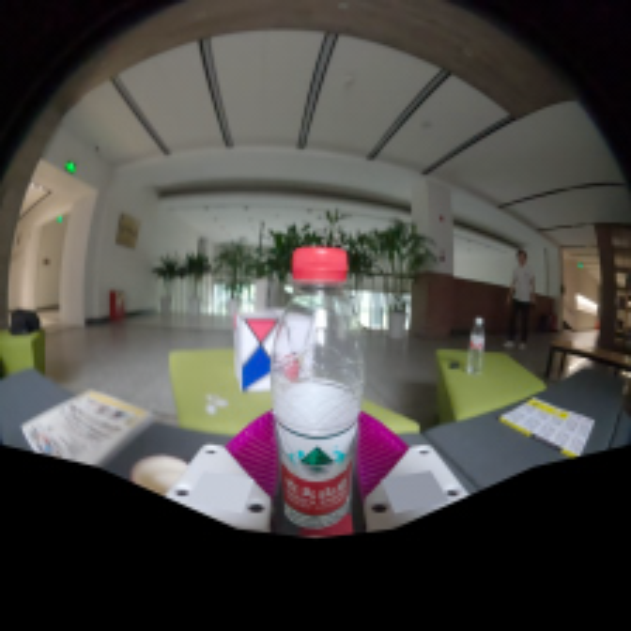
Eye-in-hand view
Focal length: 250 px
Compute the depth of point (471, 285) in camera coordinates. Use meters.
The camera depth at point (471, 285) is 4.36 metres.
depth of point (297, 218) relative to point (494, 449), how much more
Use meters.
Compared with point (494, 449), point (297, 218) is farther from the lens by 6.76 metres.
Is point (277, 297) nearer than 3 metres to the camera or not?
No.
